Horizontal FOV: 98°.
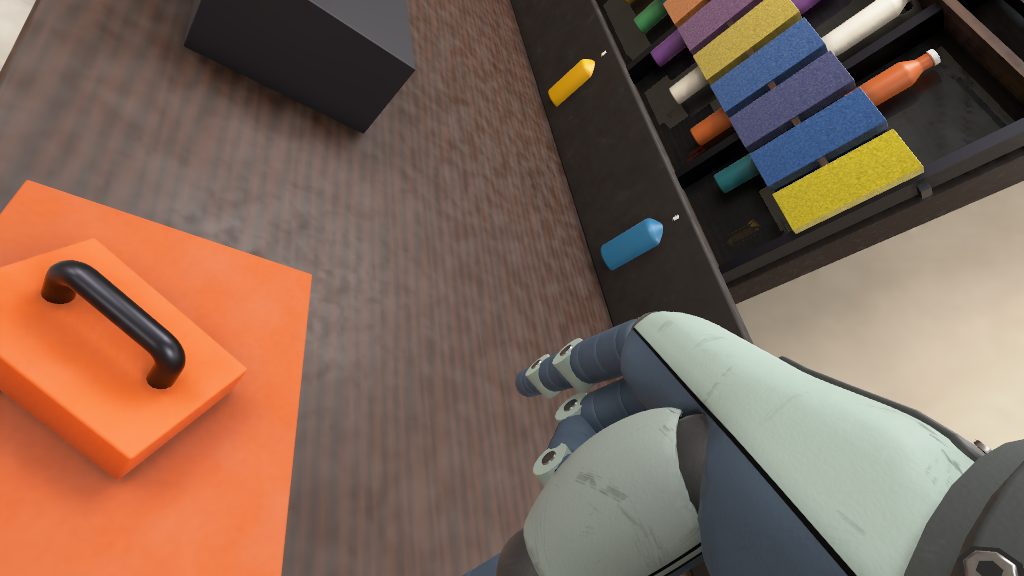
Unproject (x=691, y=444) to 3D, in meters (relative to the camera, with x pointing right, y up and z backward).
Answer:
(0.029, -0.025, -0.073)

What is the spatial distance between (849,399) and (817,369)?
9.199 ft

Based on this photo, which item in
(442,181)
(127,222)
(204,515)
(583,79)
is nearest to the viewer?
(204,515)

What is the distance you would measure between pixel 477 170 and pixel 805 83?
1553 millimetres

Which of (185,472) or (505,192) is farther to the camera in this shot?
(505,192)

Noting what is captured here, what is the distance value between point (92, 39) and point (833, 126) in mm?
2140

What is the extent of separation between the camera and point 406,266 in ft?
2.67

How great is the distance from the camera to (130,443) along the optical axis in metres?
0.27

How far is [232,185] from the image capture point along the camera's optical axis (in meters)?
0.64

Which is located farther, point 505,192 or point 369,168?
point 505,192

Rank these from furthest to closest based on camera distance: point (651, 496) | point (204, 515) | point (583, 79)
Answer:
1. point (583, 79)
2. point (204, 515)
3. point (651, 496)

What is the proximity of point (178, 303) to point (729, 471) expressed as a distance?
1.405ft

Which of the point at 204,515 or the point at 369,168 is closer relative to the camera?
the point at 204,515

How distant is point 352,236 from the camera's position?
755 millimetres

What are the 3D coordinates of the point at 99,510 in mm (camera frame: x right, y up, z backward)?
(-243, -131, -265)

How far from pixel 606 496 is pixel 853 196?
2.02 metres

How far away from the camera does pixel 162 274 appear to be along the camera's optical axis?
0.37m

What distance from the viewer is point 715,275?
1.11 m

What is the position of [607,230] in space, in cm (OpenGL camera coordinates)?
(29.0, 17.5, -136.9)

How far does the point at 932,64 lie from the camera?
5.345 feet

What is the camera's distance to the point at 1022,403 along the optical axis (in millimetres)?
1851

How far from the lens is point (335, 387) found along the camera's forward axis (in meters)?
0.61

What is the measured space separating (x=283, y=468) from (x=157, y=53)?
65.8cm
